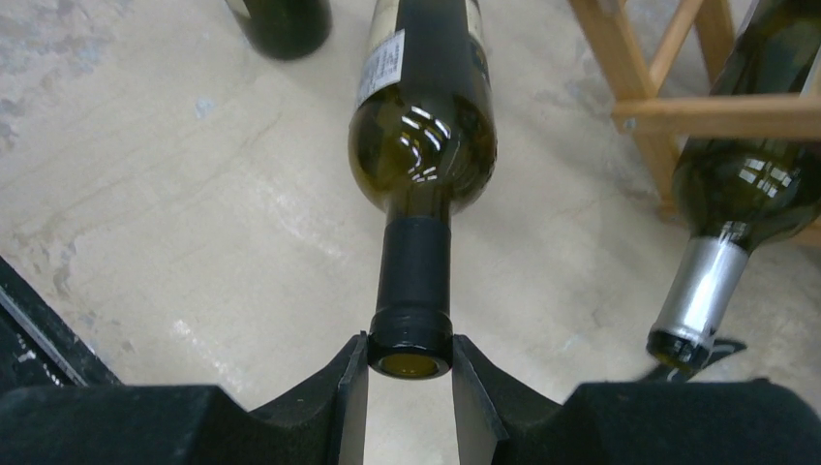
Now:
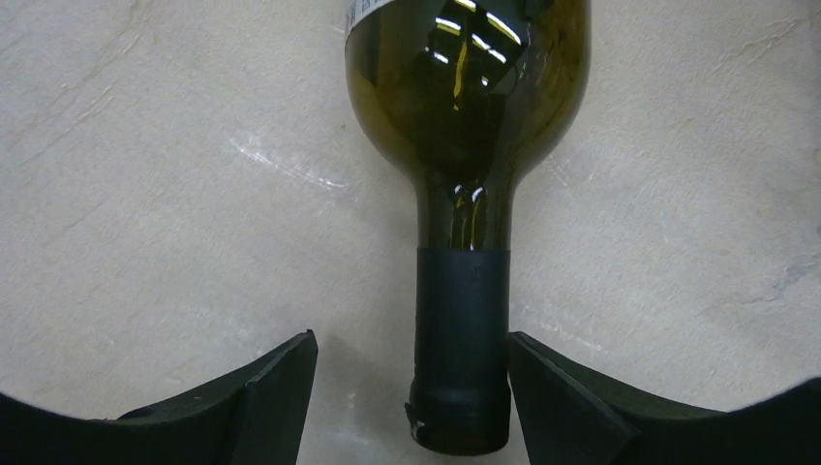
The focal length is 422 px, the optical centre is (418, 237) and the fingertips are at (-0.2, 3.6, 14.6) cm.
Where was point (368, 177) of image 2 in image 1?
[350, 252]
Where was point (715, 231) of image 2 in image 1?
[535, 307]
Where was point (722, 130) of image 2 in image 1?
[547, 253]
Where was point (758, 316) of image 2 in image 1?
[554, 357]
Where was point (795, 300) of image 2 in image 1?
[575, 351]
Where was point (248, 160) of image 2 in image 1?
[288, 232]
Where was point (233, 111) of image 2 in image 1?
[285, 205]
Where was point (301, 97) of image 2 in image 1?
[322, 203]
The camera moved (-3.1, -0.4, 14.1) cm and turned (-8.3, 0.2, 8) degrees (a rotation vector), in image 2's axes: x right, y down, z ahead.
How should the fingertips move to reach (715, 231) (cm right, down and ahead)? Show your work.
In image 1: (535, 307)
Lens distortion: small
Without the rotation = (535, 307) rotated by (8.3, -0.2, -8) degrees = (536, 229)
Shift in x = 536 - 715 = -179 px
Pixels from centre = 536 - 418 = 118 px
Depth = (focal length * move right - pixels from centre * move ahead) / shift = (422 * (-3.1) - 118 * 14.1) / (-179) = (-1308.2 - 1663.8) / (-179) = -2972 / (-179) = 16.6 cm
Right of the camera ~ 11.9 cm
Down from the camera ~ -0.3 cm
From the fingertips = (right, down, depth) - fingertips = (11.9, -0.3, 16.6) - (-0.2, 3.6, 14.6) = (12.1, -3.9, 2.0) cm
Between the fingers? no
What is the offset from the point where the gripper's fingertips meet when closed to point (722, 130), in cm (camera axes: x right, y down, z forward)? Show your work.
In image 1: (547, 253)
Lens distortion: small
Without the rotation = (547, 253) rotated by (8.3, -0.2, -8) degrees = (543, 174)
Shift in x = 543 - 722 = -179 px
Pixels from centre = 543 - 418 = 125 px
Depth = (focal length * move right - pixels from centre * move ahead) / shift = (422 * (-3.1) - 125 * 14.1) / (-179) = (-1308.2 - 1762.5) / (-179) = -3070.7 / (-179) = 17.2 cm
Right of the camera ~ 12.6 cm
Down from the camera ~ -4.4 cm
From the fingertips = (right, down, depth) - fingertips = (12.6, -4.4, 17.2) - (-0.2, 3.6, 14.6) = (12.8, -8.0, 2.6) cm
Between the fingers? no
